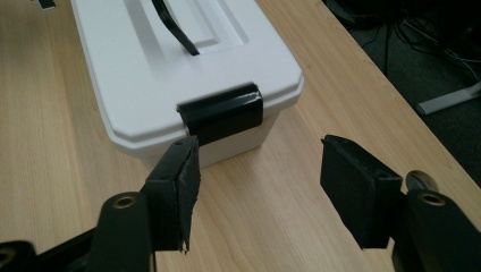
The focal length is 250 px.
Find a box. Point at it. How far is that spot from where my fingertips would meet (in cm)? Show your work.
Where the fingertips would meet: at (259, 150), depth: about 11.2 cm
Box: at (170, 68), depth: about 21.3 cm
Ahead = object depth - fingertip depth = 21.3 - 11.2 = 10.1 cm
Right of the fingertips: about -6.9 cm
Down from the fingertips: about -6.5 cm
Distance = sqrt(ahead^2 + right^2 + down^2) = sqrt(10.1^2 + (-6.9)^2 + (-6.5)^2) = 13.9 cm
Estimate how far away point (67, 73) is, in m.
0.37
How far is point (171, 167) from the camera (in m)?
0.08
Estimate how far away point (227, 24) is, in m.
0.25
